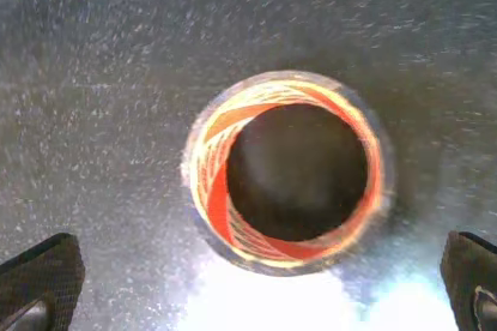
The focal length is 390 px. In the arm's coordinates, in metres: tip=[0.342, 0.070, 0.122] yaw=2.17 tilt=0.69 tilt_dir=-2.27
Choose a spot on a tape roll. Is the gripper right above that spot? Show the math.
Tape roll: at (207, 181)
Where the gripper would land: (311, 210)
Gap right in the image ≈ -0.047 m
Gap up in the image ≈ 0.015 m
Image right, in the arm's axes = (cos(yaw), sin(yaw)) = (cos(2.17), sin(2.17)) = (-0.564, 0.826)
Image up, in the arm's axes = (-sin(yaw), cos(yaw)) = (-0.826, -0.564)
Move = gap right · image right + gap up · image up = -0.047 · (-0.564, 0.826) + 0.015 · (-0.826, -0.564) = (0.014, -0.047) m
Target = tip + move = (0.342, 0.070) + (0.014, -0.047) = (0.356, 0.023) m
Length of the move = √(0.014² + (-0.047)²) = 0.049 m
Lined up (within 0.02 m)? 0.049 ≥ 0.02, so no
